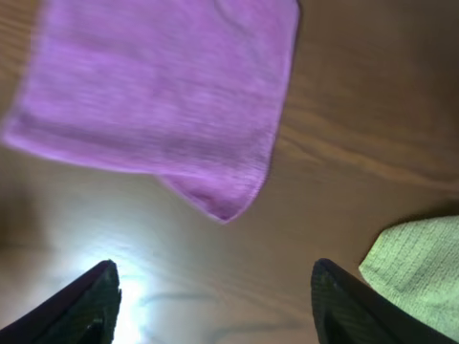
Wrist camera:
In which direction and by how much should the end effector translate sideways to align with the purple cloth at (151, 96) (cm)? 7.1 centimetres to the left to line up with the purple cloth at (151, 96).
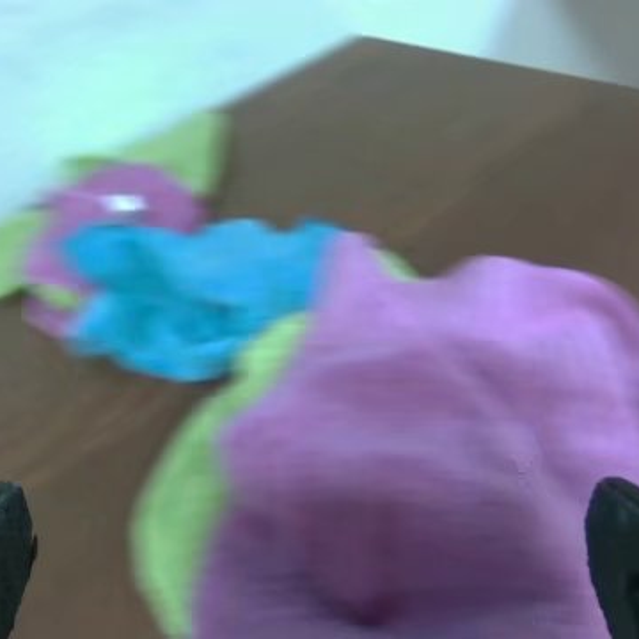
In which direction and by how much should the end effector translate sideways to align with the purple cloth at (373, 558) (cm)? 2.6 centimetres to the right to line up with the purple cloth at (373, 558).
